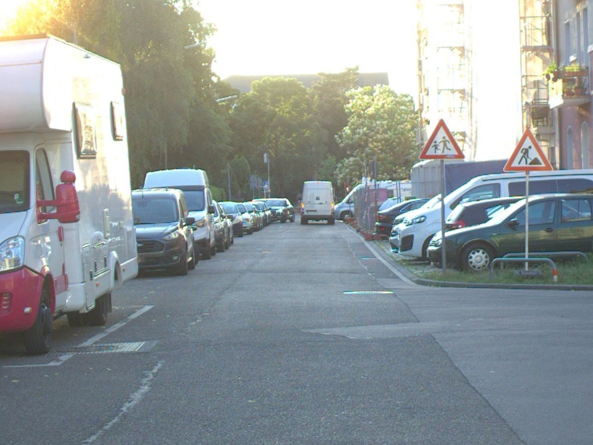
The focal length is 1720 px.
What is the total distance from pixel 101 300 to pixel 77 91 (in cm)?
222

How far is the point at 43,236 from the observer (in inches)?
649

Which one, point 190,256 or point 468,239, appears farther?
point 190,256

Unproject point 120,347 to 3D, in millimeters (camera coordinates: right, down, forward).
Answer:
(-1848, 1299, 18162)

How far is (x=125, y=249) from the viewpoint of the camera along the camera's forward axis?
67.5 feet

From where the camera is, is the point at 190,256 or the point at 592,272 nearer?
the point at 592,272

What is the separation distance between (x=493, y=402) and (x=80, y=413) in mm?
3045

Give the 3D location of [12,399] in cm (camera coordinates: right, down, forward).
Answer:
(-222, 138, 1356)

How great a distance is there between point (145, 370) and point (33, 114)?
279cm

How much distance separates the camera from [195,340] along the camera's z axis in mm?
18822

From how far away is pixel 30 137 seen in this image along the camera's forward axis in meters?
16.8

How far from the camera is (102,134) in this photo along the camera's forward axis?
64.0 feet

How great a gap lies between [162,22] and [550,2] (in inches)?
854

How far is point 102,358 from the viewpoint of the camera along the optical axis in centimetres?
1679

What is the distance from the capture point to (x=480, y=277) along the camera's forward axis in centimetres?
3012

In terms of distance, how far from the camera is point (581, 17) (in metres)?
58.0

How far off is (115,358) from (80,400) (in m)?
3.32

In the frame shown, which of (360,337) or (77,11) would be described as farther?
(77,11)

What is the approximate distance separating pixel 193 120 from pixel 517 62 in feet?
62.1

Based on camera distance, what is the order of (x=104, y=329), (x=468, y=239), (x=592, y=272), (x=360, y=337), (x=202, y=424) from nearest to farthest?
1. (x=202, y=424)
2. (x=360, y=337)
3. (x=104, y=329)
4. (x=592, y=272)
5. (x=468, y=239)

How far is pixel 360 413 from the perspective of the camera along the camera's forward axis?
12.2m

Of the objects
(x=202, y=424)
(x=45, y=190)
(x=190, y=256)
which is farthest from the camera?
(x=190, y=256)

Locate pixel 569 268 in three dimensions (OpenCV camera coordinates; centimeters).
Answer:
(489, 82, 3077)
